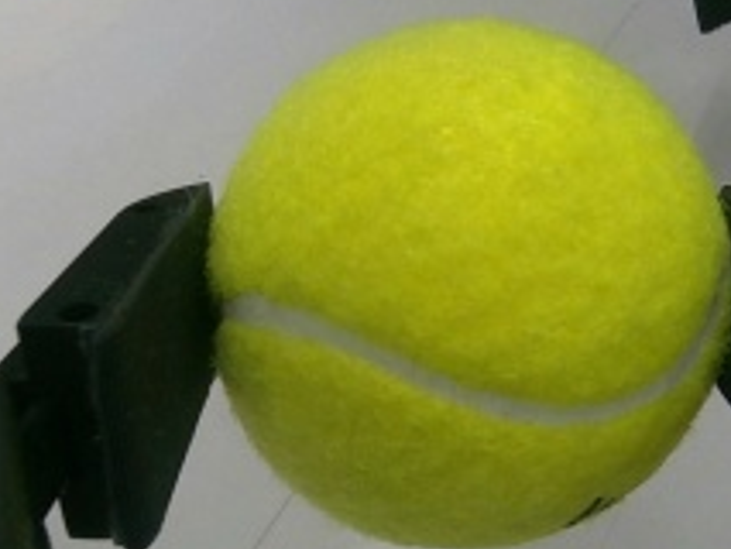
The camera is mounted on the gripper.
What depth would a depth sensor at the camera report for the point at <152, 358>? Report lengths in centimeters. Round it. Just the number.

8

From where this photo was taken, how far away is the point at <578, 159>? Report lengths in centimeters. Round it. Just the number.

8

Estimate the distance from the camera to the point at <465, 207>. Report lengths in centimeters. Round it. Just the number.

7

depth check: the point at <269, 94> vs the point at <265, 313>, which is farther

point at <269, 94>

Distance, the point at <578, 159> to the point at <269, 94>? Report lengths in centimeters. Round it. Just the number.

30

